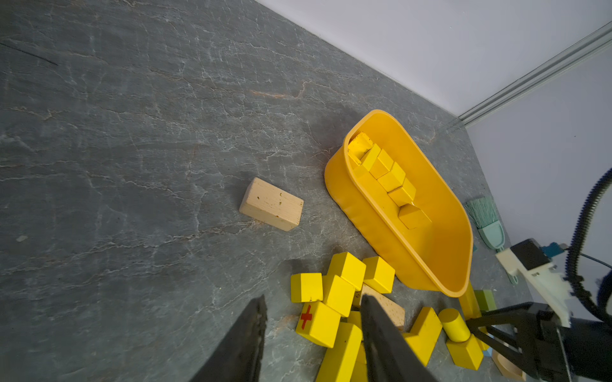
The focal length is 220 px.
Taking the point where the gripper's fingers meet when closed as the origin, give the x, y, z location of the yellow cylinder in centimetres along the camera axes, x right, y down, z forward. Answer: [20.4, 13.0, 20.8]
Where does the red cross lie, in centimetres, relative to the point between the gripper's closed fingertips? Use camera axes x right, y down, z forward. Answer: [-0.2, 6.8, 11.6]
